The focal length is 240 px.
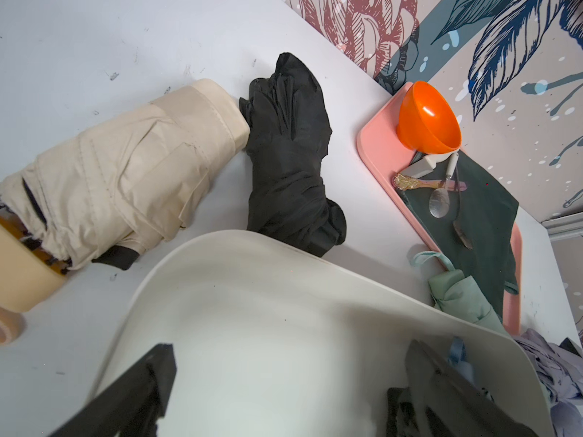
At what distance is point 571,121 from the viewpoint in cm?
48.3

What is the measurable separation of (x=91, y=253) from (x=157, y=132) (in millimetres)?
79

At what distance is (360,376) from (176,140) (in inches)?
9.57

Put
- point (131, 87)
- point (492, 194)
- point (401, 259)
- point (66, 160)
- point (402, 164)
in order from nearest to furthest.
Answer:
point (66, 160)
point (131, 87)
point (401, 259)
point (402, 164)
point (492, 194)

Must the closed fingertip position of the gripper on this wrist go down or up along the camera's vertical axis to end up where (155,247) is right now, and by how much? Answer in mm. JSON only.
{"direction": "up", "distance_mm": 29}

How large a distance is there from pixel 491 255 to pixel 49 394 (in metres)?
0.54

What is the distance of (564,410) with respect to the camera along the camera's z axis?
33.3 centimetres

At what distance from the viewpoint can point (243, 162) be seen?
0.24 metres

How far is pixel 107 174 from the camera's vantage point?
0.14 meters

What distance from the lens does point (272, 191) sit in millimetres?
182

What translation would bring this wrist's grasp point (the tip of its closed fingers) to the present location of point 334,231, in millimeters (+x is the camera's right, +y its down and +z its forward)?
(33, -40, 96)

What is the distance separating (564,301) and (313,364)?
2.232ft

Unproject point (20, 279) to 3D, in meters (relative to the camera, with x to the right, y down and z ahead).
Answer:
(-0.137, 0.029, 0.124)

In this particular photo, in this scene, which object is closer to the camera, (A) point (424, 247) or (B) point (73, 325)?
(B) point (73, 325)

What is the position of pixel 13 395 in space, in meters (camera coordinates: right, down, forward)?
(-0.143, 0.085, 0.127)

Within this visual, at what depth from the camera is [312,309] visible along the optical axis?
0.23 metres

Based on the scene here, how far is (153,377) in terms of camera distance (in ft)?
0.27

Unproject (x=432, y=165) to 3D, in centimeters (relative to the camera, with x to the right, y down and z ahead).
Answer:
(23.3, -8.2, 40.5)

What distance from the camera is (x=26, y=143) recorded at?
0.16 m

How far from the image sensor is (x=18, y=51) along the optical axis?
6.82 inches

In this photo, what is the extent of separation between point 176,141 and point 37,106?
0.340ft

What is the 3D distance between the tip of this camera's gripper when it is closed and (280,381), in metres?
0.12

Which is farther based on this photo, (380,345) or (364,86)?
(364,86)

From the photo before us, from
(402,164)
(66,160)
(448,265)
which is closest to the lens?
(66,160)

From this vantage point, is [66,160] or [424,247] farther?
[424,247]

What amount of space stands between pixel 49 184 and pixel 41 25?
0.487 feet

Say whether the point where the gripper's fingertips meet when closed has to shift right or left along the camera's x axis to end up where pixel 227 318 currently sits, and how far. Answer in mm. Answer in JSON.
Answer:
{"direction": "left", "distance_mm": 49}
